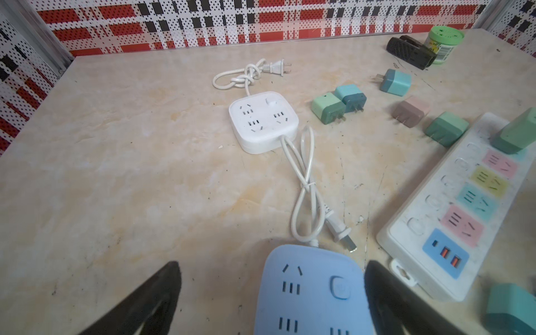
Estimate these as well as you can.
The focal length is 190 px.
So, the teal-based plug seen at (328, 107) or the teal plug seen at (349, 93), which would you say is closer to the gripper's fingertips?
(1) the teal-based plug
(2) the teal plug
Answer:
1
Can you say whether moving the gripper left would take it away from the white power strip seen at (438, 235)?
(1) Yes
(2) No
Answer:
1
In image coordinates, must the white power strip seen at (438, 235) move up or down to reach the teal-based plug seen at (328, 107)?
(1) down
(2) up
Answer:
2
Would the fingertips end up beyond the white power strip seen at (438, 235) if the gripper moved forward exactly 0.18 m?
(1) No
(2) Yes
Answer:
2
